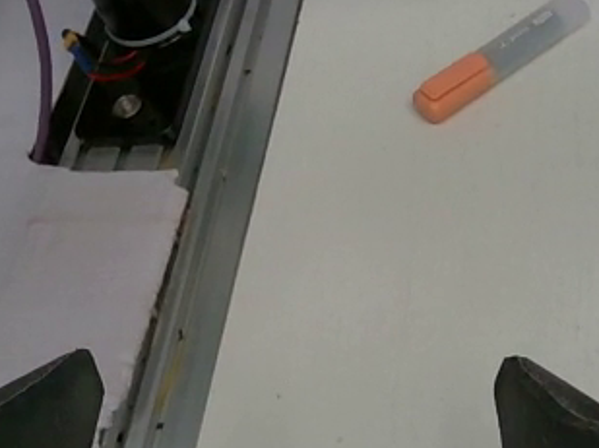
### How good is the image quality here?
The image is somewhat soft and grainy, with dull, even lighting.

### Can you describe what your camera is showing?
An orange-and-grey highlighter lies on a white surface to the right of a metal rail, with some black hardware and wires at the upper left and dark gripper tips at the bottom corners.

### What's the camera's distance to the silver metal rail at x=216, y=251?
About 43.4 cm.

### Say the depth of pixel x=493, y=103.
About 43.5 cm.

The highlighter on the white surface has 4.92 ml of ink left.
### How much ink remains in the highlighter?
4.92 ml

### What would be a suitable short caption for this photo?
Highlighter on a white work surface

